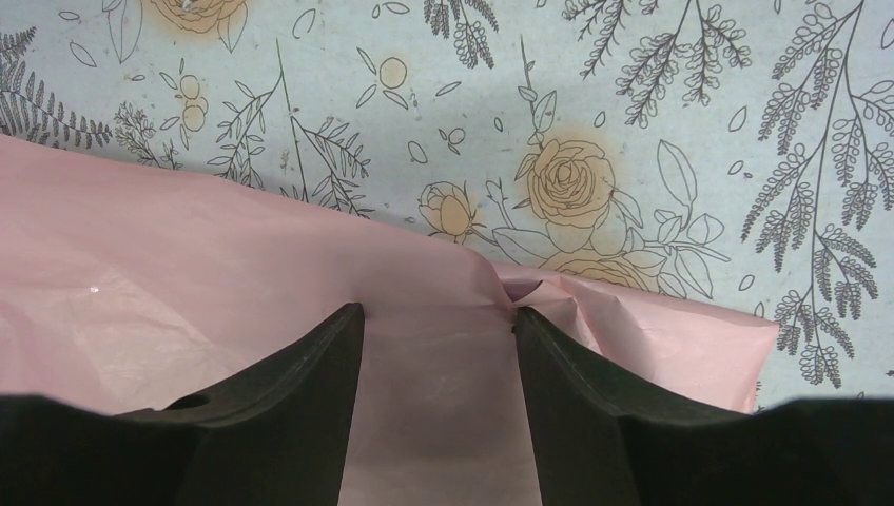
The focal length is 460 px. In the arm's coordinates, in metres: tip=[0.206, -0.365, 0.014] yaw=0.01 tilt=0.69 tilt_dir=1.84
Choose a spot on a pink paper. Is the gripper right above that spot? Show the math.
Pink paper: at (172, 269)
Spot straight below the gripper: (442, 314)
Offset right in the picture ~ -0.093 m
Offset up in the picture ~ 0.013 m
Picture right, in the arm's axes = (cos(yaw), sin(yaw)) = (cos(0.01), sin(0.01)) = (1.000, 0.010)
Picture up, in the arm's axes = (-sin(yaw), cos(yaw)) = (-0.010, 1.000)
Move = offset right * picture right + offset up * picture up = -0.093 * (1.000, 0.010) + 0.013 * (-0.010, 1.000) = (-0.093, 0.012) m
New position = tip + move = (0.206, -0.365) + (-0.093, 0.012) = (0.113, -0.353) m
Length of the move = sqrt((-0.093)**2 + 0.012**2) = 0.094 m
Lined up (within 0.02 m)? 0.094 >= 0.02, so no
